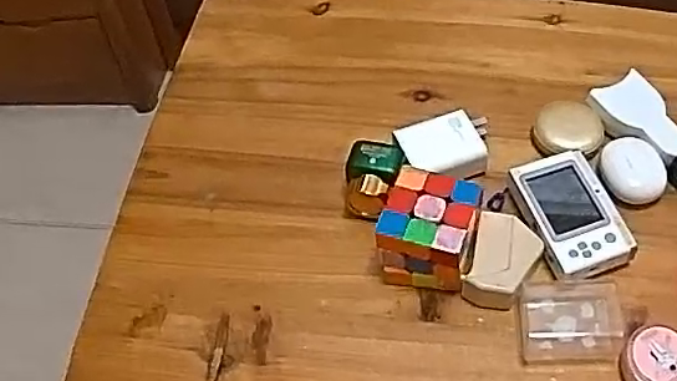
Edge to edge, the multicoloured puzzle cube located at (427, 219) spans 56 millimeters.
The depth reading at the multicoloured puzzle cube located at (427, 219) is 463 millimeters.
